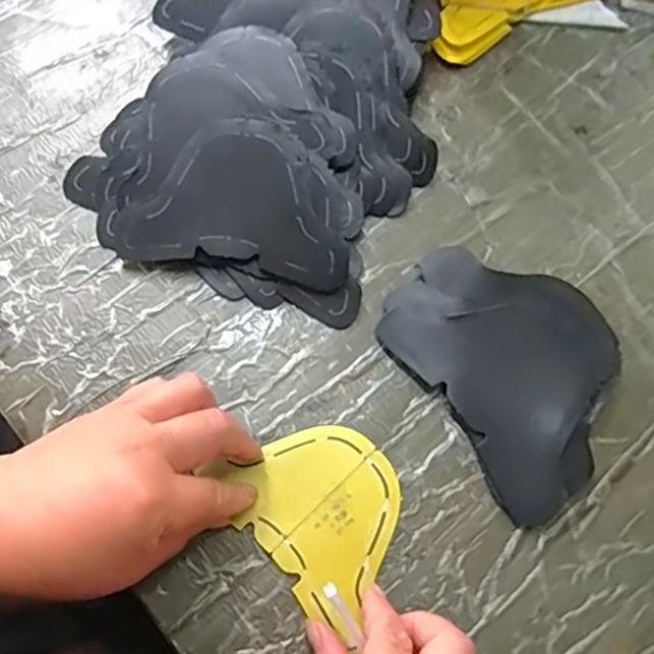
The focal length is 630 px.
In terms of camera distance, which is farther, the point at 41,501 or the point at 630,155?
the point at 630,155

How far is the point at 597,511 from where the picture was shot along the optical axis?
35.2 centimetres

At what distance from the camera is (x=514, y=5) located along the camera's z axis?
0.45 m

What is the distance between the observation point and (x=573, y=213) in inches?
16.35

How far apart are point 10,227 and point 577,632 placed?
391mm

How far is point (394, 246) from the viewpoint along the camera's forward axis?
0.40 m

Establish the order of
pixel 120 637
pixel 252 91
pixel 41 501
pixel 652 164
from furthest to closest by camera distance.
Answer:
pixel 652 164 > pixel 252 91 > pixel 120 637 > pixel 41 501

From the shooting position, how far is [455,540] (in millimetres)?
340

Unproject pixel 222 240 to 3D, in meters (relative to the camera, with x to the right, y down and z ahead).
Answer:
(-0.062, -0.051, 0.367)

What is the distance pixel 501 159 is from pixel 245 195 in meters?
0.17

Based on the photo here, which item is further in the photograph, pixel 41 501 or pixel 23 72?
pixel 23 72

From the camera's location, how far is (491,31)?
0.44 m

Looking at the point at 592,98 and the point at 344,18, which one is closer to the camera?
the point at 344,18

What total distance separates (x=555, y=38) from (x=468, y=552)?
0.35 m

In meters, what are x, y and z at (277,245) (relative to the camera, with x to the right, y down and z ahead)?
(-0.030, -0.047, 0.369)

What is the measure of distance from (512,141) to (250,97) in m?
0.17

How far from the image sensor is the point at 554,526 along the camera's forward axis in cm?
34.8

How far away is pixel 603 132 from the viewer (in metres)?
0.43

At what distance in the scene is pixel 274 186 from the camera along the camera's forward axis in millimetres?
365

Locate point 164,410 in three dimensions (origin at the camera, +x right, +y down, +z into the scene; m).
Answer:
(-0.077, 0.040, 0.292)

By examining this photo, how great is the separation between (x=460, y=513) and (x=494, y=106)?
266mm

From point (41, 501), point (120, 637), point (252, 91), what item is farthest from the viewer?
point (252, 91)

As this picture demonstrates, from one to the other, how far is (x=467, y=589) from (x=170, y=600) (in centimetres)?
15.3
